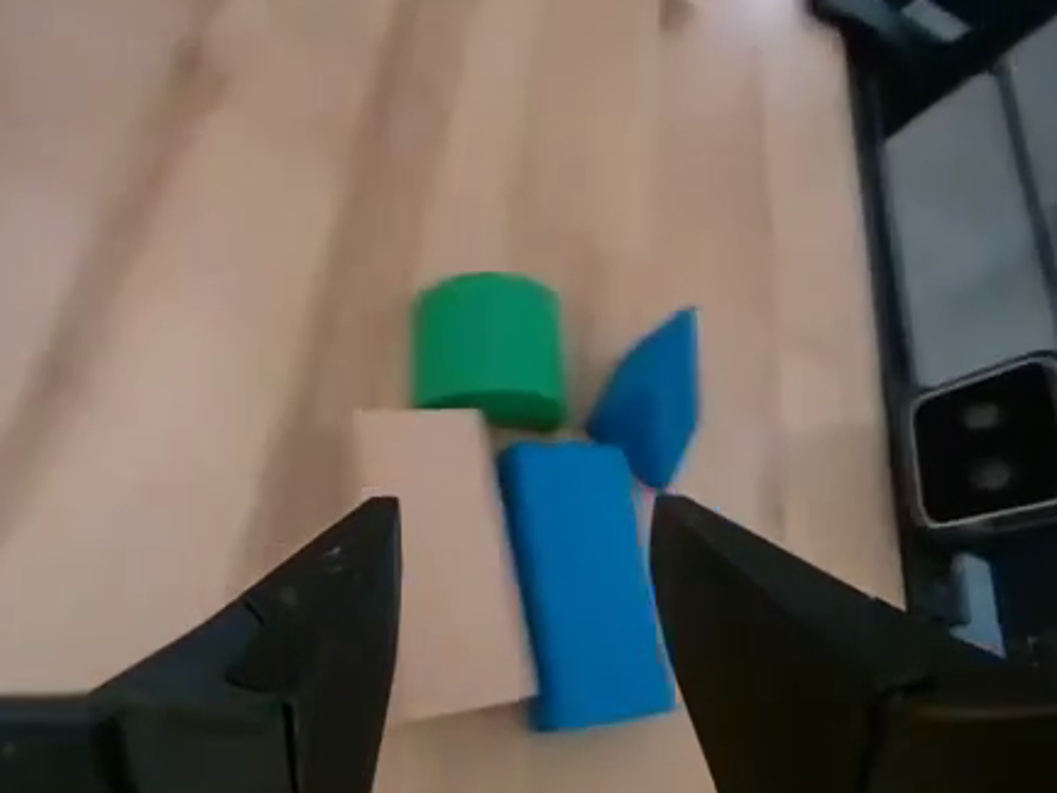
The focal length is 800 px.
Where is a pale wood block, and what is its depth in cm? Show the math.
Pixel: (441, 559)
Edge pixels: (419, 410), (463, 710)
Apparent size = sqrt((463 - 419)**2 + (710 - 410)**2) = 303 px
Real size ~ 6.0 cm
Distance from the camera = focal length * real size / apparent size = 800 * 6.0 / 303 = 15.8 cm
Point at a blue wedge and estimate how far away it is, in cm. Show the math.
Pixel: (654, 395)
Edge pixels: (615, 372), (697, 410)
Apparent size = sqrt((697 - 615)**2 + (410 - 372)**2) = 90 px
Real size ~ 2.3 cm
Distance from the camera = focal length * real size / apparent size = 800 * 2.3 / 90 = 20.4 cm
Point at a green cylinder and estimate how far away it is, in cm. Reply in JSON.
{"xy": [490, 346], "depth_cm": 17.7}
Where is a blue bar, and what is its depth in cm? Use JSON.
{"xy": [583, 583], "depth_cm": 16.7}
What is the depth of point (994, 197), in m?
2.016
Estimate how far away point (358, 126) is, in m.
0.210
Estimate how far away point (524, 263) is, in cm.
21.6
